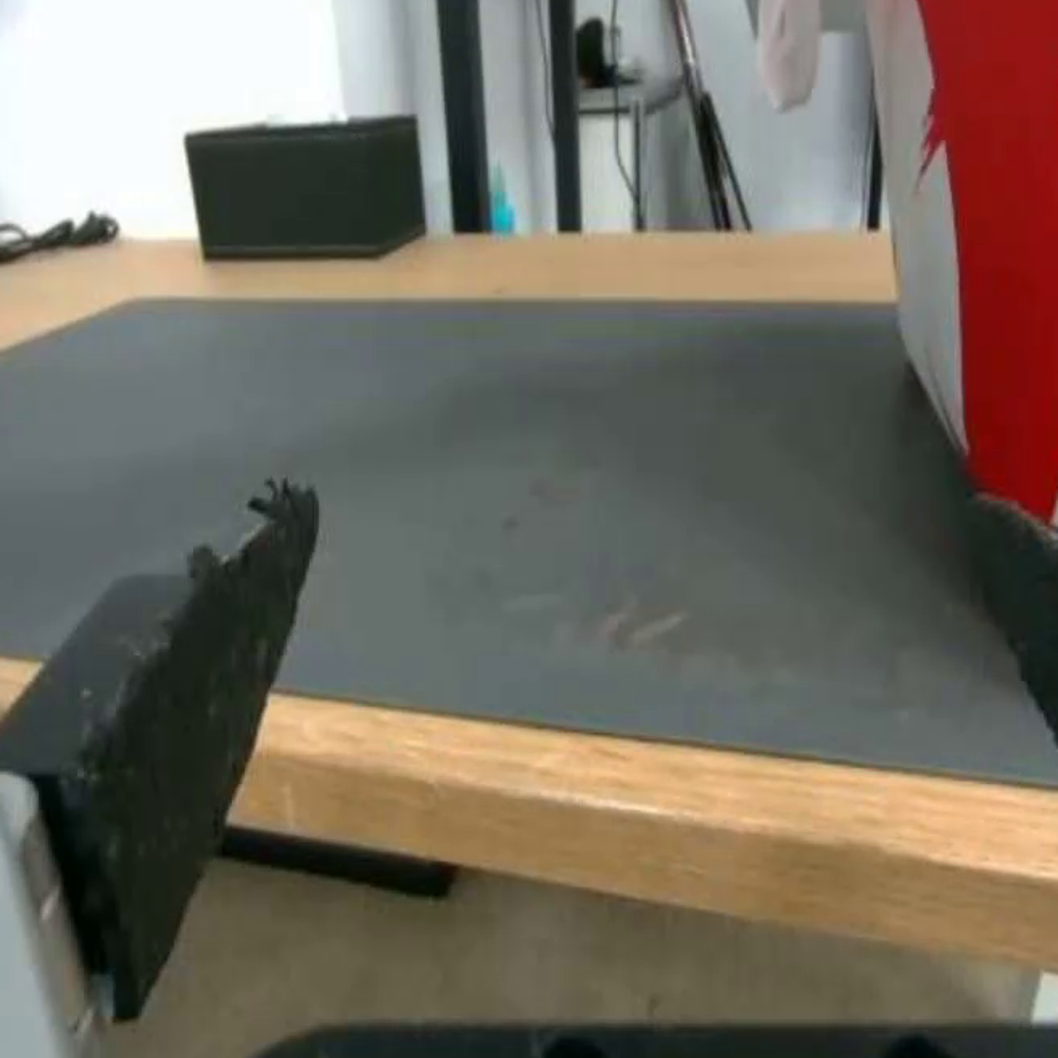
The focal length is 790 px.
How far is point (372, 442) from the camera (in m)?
0.398
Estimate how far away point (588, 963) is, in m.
1.125
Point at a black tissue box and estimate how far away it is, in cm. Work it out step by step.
Pixel: (319, 189)
Opposite edges: (195, 198), (420, 183)
Size in the image = √((420 − 195)² + (198 − 183)²) = 225 px
Actual size ≈ 22.5 cm
Distance from the camera = focal length × actual size ÷ size in the image = 790 × 22.5 ÷ 225 = 79.0 cm
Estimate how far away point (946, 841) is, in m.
0.201
